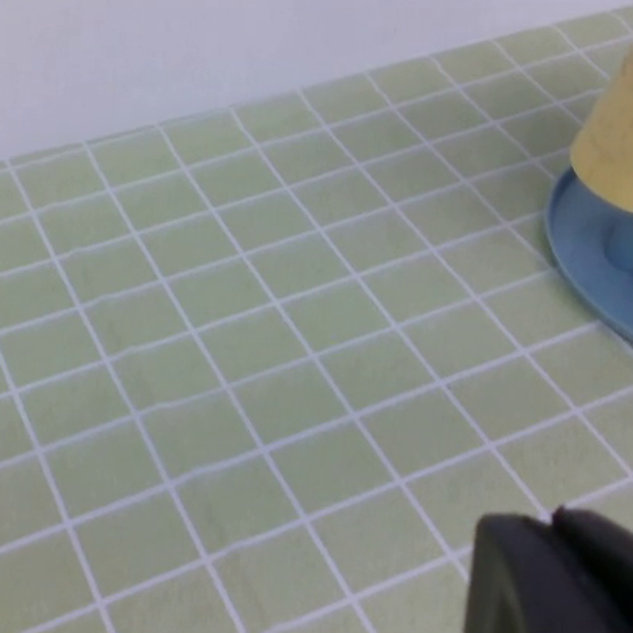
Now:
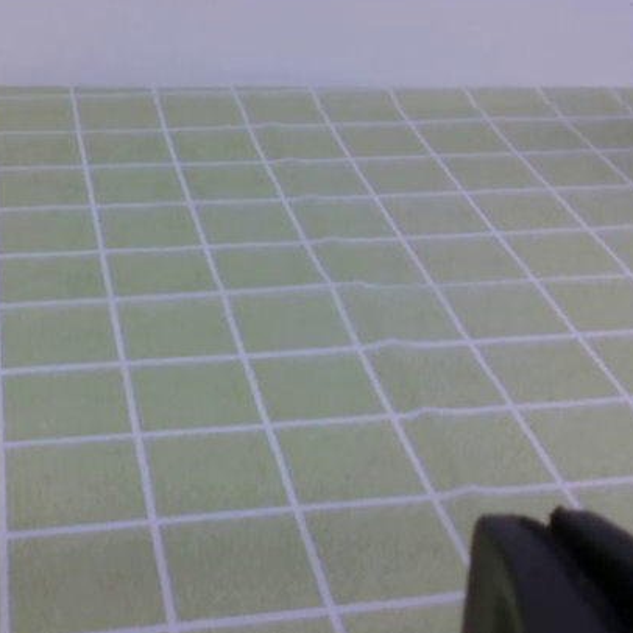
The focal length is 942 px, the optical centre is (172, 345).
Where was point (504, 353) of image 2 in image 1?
[293, 456]
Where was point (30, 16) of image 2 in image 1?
out of view
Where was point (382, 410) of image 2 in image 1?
[195, 558]
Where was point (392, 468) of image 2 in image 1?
[210, 625]
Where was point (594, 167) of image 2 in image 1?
[357, 189]
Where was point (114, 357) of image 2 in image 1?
out of view
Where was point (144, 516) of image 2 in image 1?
out of view
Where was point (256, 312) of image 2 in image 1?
[71, 468]
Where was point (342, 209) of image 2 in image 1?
[134, 309]
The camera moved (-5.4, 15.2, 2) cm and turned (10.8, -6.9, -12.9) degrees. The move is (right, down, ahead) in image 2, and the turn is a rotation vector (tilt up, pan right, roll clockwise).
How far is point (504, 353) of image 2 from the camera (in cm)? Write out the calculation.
In image 1: (293, 456)
Lens distortion: small
Corrected for the turn = (293, 456) rotated by (-10.8, 6.9, 12.9) degrees = (367, 685)
Disparity in y = 685 - 353 = 332 px
Pixels from centre = 685 - 345 = 340 px
Depth = (focal length * move down - pixels from centre * move ahead) / disparity = (942 * 15.2 - 340 * 2) / 332 = (14318.4 - 680) / 332 = 13638.4 / 332 = 41.1 cm
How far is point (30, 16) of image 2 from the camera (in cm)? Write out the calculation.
In image 1: out of view, so can't triangulate
Estimated depth ~ 55.8 cm
